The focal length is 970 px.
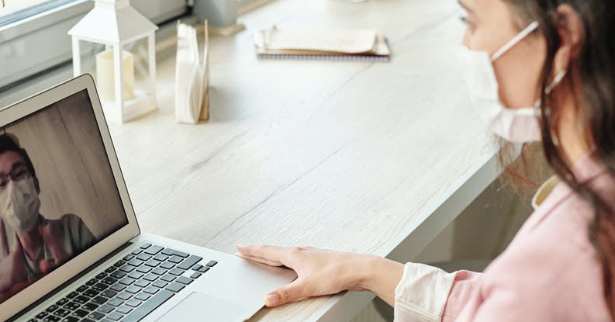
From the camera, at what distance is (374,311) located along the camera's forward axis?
2.08m

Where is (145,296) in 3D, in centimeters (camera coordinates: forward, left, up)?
(108, 18, -15)

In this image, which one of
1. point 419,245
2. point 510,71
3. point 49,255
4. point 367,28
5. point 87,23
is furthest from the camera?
point 367,28

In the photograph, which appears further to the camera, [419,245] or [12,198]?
[419,245]

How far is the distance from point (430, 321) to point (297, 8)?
124cm

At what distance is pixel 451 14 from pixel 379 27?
0.71ft

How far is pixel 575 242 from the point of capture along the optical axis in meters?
0.77

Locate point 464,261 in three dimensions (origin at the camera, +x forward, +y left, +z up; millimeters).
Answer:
(1650, -266, -171)

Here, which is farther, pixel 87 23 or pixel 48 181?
pixel 87 23

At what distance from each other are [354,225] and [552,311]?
54 centimetres

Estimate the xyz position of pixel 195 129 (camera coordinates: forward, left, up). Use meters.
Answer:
(1.59, 0.18, 0.05)

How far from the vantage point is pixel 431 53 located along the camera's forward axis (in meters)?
1.98

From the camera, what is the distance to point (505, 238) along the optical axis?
93.3 inches

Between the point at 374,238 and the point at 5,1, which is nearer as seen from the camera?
the point at 374,238

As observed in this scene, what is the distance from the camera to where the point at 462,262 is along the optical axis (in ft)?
5.40

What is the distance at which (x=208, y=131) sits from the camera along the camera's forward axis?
5.19 ft

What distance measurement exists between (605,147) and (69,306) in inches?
23.3

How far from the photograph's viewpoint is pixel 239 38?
2049 mm

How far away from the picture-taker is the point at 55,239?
1.08m

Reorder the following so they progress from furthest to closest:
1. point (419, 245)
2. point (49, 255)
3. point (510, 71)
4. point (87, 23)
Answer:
point (87, 23)
point (419, 245)
point (49, 255)
point (510, 71)

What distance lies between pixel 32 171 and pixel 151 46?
2.00ft

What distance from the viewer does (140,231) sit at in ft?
4.05

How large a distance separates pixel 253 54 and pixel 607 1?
4.03 feet
